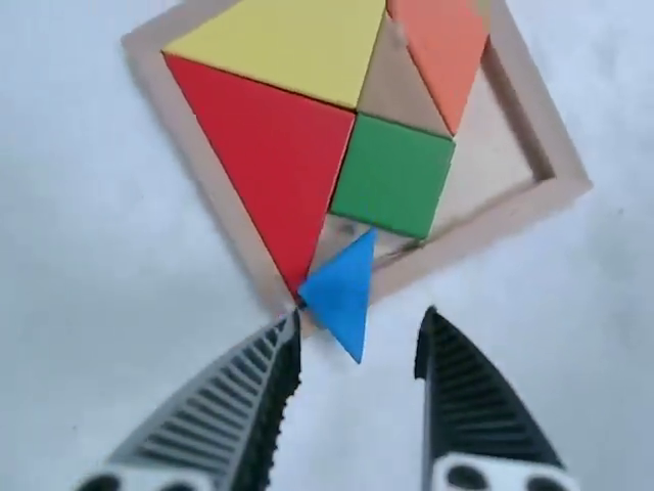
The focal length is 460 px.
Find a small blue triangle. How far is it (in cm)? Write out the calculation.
Location: (342, 292)
Edge pixels: (300, 288), (369, 296)
Apparent size = sqrt((369 - 300)^2 + (296 - 288)^2) = 69 px
True size ≈ 2.3 cm
Depth = focal length * true size / apparent size = 460 * 2.3 / 69 = 15.3 cm
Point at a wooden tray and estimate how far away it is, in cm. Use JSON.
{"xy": [513, 100], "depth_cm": 15.5}
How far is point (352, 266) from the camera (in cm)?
15.2
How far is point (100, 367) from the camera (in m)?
0.18
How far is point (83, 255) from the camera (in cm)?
17.3
